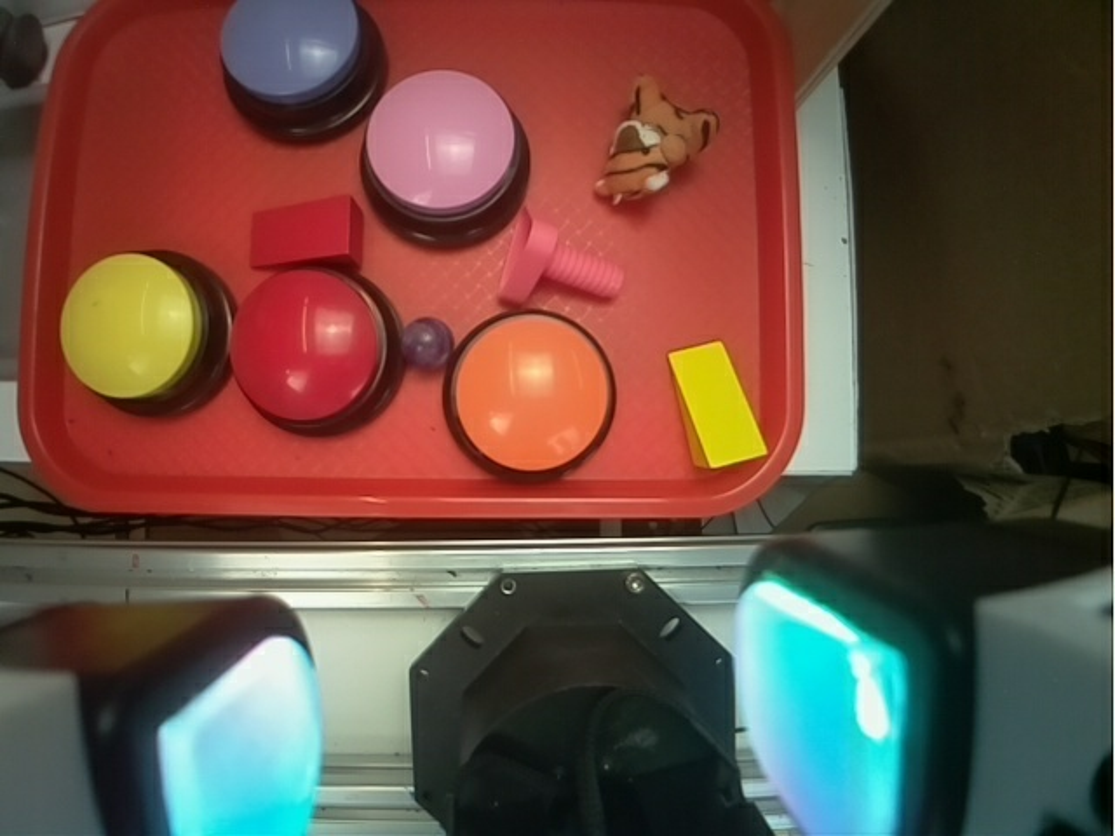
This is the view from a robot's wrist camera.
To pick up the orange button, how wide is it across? Approximately 0.085m
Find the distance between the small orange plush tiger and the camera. Approximately 0.276m
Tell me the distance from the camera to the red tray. Approximately 0.311m
